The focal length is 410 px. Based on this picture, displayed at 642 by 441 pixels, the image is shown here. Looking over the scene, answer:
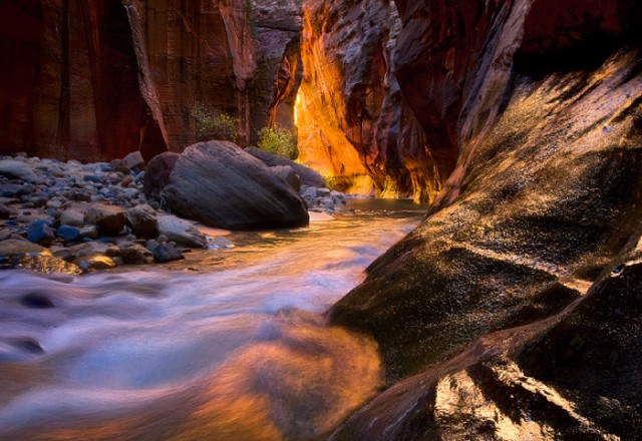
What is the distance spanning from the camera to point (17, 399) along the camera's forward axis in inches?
61.3

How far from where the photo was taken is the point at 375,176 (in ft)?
87.9

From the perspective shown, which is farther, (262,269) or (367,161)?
(367,161)

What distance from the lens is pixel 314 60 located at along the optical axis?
33156 millimetres

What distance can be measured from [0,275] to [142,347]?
65.7 inches

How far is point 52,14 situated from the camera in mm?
8922

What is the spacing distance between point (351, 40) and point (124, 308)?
2708 cm

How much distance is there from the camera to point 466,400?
2.88 feet

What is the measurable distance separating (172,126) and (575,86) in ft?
47.5

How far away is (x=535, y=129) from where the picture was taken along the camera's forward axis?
8.13 feet

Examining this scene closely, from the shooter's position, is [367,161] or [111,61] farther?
[367,161]

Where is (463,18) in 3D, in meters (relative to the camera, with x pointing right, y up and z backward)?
(2.94, 4.15, -8.38)

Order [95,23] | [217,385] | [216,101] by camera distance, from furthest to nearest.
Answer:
[216,101]
[95,23]
[217,385]

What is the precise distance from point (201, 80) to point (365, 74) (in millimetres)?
11415

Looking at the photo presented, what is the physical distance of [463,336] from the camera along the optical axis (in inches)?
60.3

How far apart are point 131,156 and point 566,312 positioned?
10.1 metres

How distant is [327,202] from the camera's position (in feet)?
40.9

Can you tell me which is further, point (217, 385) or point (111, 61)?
point (111, 61)

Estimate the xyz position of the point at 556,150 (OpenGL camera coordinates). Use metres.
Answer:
(1.17, 0.35, -2.03)

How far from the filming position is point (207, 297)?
3111 millimetres

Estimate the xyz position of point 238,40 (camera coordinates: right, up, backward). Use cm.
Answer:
(-362, 787, -1783)

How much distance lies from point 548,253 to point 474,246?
0.31 m

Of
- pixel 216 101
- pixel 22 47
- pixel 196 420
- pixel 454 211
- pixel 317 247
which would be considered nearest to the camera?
pixel 196 420
